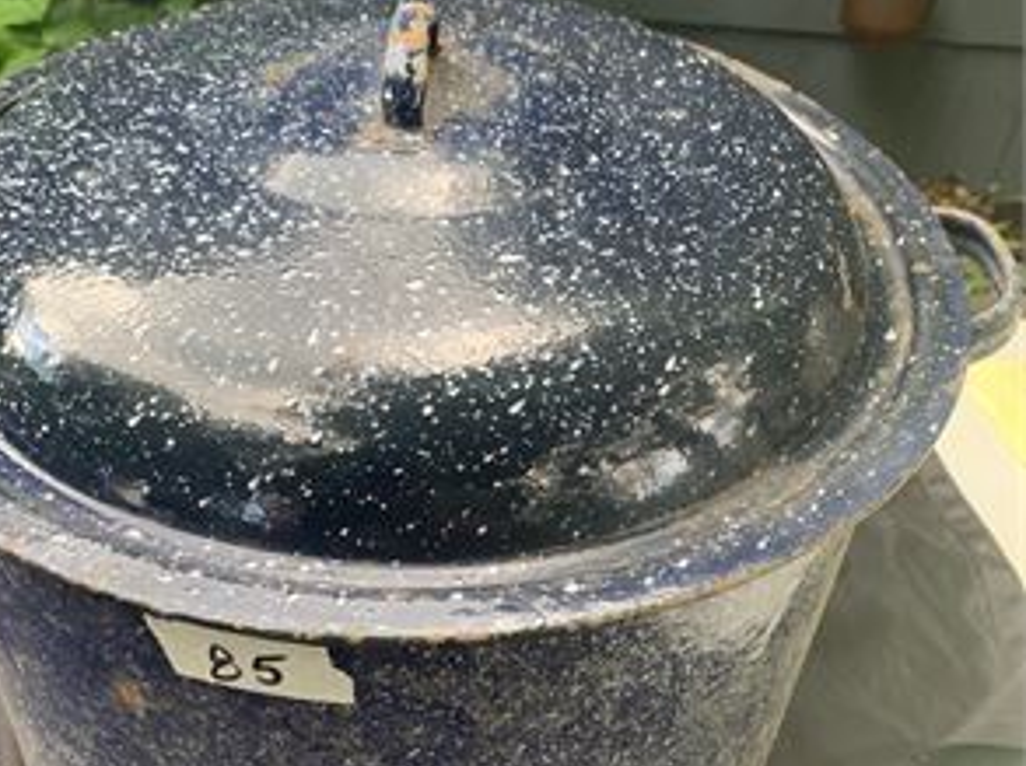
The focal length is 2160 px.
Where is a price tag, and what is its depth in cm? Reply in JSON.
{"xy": [253, 662], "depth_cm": 67.3}
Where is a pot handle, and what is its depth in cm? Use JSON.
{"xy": [999, 274], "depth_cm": 84.1}
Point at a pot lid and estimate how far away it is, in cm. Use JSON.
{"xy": [393, 274], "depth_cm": 67.1}
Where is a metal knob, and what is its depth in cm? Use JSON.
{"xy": [407, 64], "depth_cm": 68.9}
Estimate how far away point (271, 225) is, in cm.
68.3
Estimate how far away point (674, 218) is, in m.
0.695
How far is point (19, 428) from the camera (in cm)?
70.1
